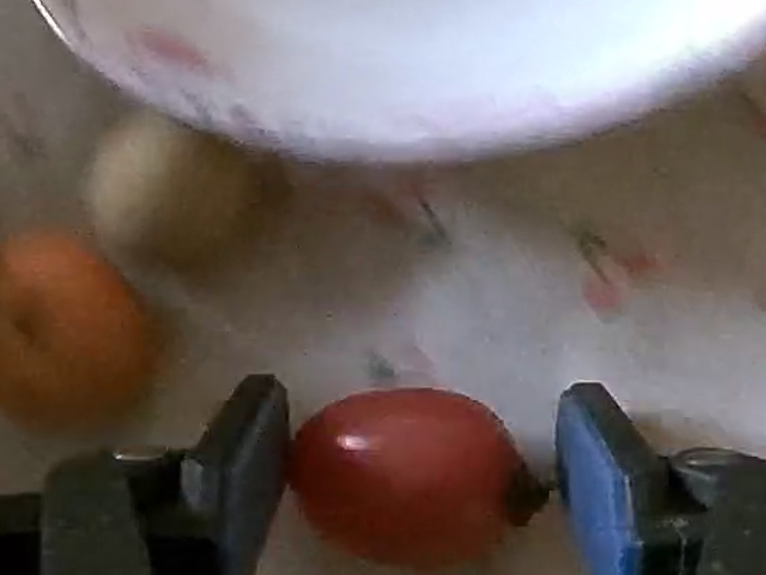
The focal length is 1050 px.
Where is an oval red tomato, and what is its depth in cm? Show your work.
Pixel: (402, 477)
Endpoints: (324, 535), (497, 419)
Apparent size = √((497 − 324)² + (535 − 419)²) = 208 px
Actual size ≈ 2.8 cm
Depth = focal length × actual size / apparent size = 1050 × 2.8 / 208 = 14.1 cm
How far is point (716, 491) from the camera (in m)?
0.091
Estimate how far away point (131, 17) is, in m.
0.192
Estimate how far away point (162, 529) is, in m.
0.091
